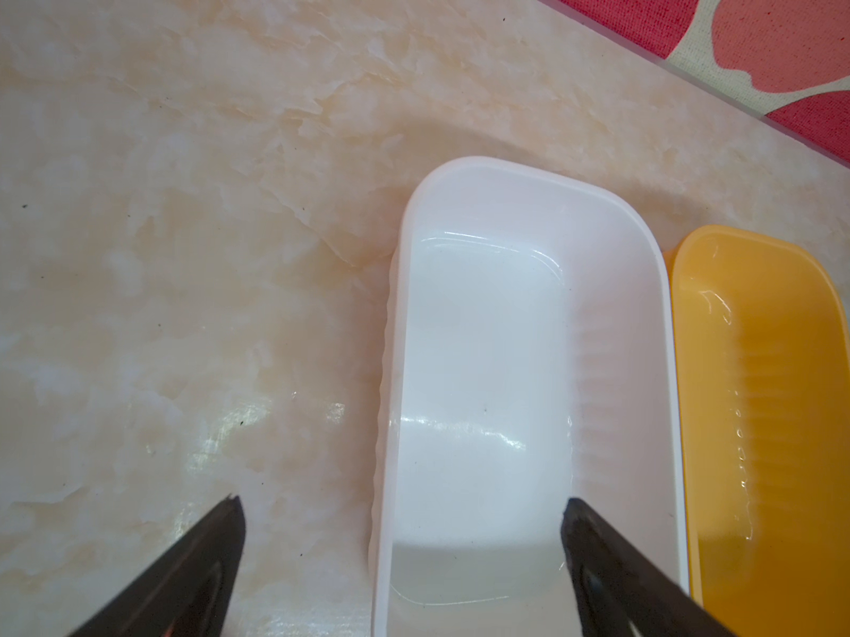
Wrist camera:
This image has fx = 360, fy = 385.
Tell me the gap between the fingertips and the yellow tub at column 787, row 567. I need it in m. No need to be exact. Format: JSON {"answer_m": 0.35}
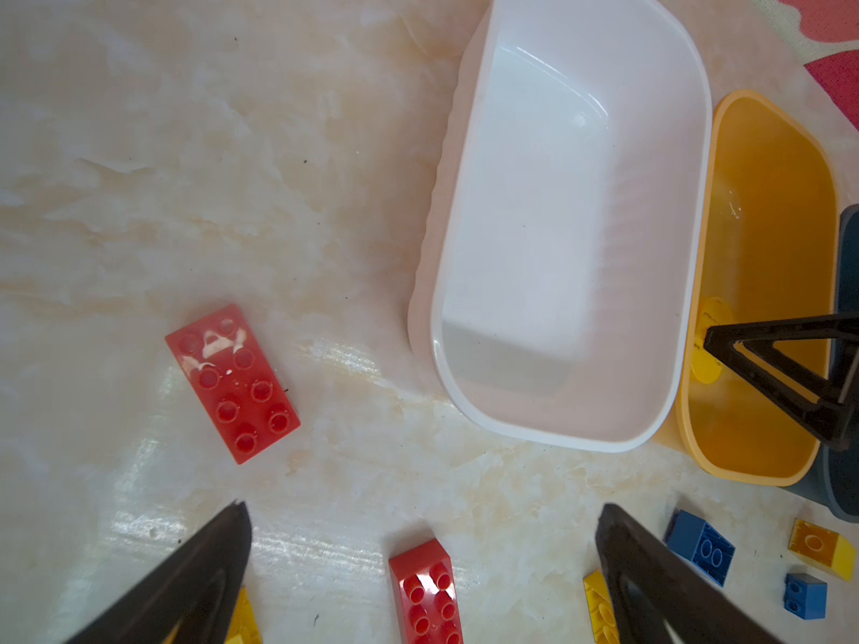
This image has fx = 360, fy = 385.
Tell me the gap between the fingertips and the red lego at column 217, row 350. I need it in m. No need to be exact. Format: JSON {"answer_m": 0.12}
